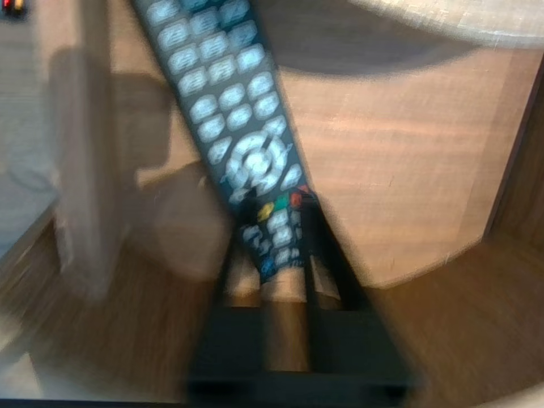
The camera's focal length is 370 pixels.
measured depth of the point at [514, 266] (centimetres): 24
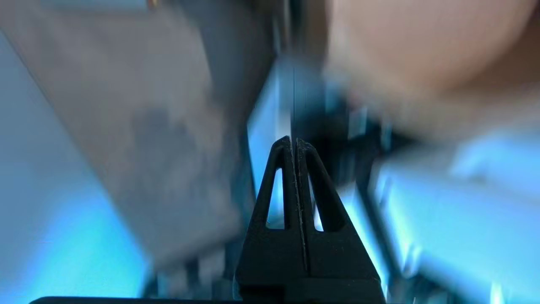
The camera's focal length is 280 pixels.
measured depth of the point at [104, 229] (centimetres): 77
